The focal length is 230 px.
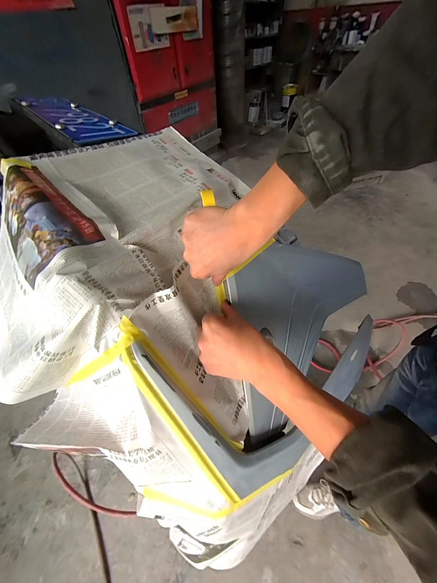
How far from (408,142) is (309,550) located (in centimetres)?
128.8

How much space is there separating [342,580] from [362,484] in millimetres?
1098

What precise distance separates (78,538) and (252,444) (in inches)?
43.00

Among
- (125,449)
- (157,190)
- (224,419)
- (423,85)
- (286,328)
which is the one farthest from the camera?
(286,328)

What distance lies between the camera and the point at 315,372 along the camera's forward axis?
122.4 centimetres

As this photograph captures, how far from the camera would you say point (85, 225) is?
317 millimetres

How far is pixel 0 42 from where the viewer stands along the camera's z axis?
132.8cm

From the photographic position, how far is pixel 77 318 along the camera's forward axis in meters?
0.254

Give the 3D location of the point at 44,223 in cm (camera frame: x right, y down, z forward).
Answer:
(-22.6, -8.8, 29.8)

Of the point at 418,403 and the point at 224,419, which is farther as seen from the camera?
the point at 418,403

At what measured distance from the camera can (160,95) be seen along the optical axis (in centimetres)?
208.8

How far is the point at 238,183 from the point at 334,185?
25.1 centimetres

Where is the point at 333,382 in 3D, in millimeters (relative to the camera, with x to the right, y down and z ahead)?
(254, 202, 508)

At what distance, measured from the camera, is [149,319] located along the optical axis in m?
0.293

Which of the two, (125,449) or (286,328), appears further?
(286,328)

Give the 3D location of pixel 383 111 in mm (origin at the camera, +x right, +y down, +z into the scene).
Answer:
(139, -152, 194)

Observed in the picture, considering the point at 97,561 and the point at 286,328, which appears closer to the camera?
the point at 286,328

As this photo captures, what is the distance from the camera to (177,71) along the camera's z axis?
2035mm

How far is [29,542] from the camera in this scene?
0.918 meters

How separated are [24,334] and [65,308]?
105mm

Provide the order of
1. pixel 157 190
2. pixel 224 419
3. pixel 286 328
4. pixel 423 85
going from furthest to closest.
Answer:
pixel 286 328 → pixel 157 190 → pixel 224 419 → pixel 423 85

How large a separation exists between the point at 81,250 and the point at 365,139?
0.329 m

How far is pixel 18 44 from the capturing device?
136.8 cm
